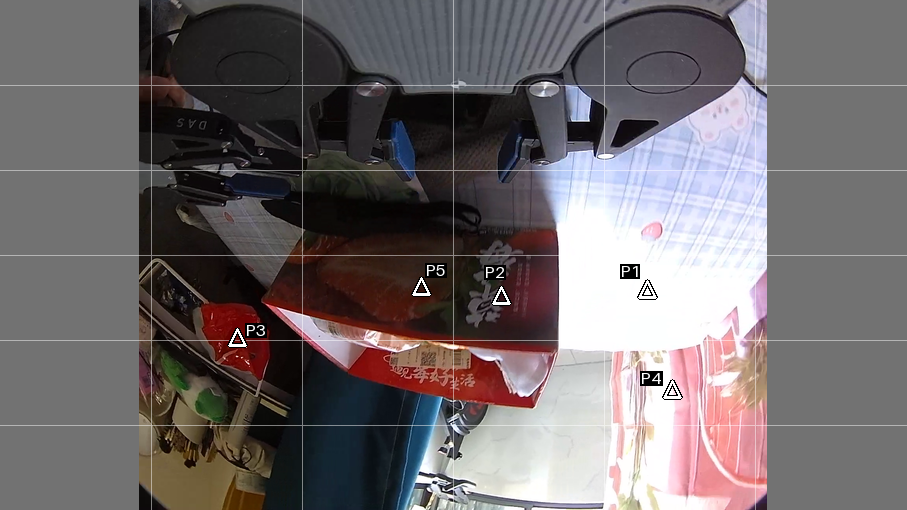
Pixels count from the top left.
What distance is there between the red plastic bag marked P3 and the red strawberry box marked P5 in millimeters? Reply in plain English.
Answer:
Approximately 414 mm.
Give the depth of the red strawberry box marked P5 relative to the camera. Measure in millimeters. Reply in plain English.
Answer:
Maybe 257 mm.
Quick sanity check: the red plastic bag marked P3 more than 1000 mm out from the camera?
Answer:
Nope
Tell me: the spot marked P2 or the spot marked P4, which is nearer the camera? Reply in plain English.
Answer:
The nearer one is the spot marked P2.
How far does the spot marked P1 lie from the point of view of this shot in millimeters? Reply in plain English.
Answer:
318 mm, roughly.
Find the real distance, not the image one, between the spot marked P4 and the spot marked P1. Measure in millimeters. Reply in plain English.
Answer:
approx 392 mm
